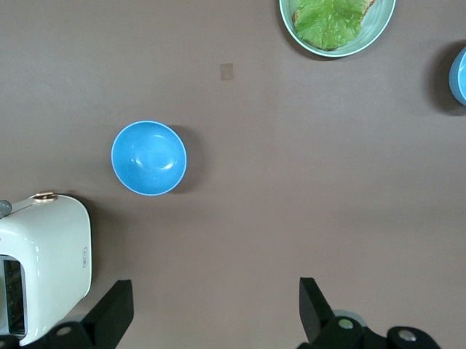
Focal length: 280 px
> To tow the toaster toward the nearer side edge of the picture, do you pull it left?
yes
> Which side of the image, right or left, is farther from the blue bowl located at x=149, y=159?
right
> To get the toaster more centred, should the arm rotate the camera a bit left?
yes
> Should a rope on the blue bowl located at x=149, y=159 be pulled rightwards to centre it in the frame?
yes
